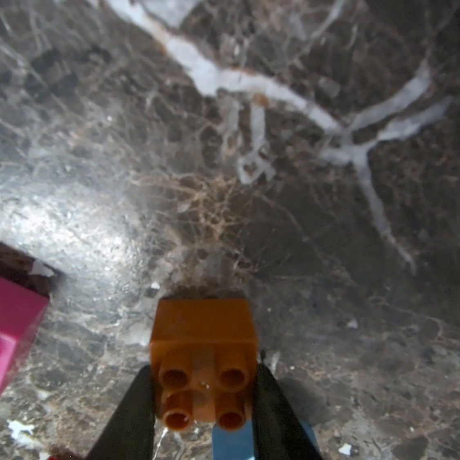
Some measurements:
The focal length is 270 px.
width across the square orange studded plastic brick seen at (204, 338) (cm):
3.1
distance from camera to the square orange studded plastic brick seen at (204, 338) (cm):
8.0
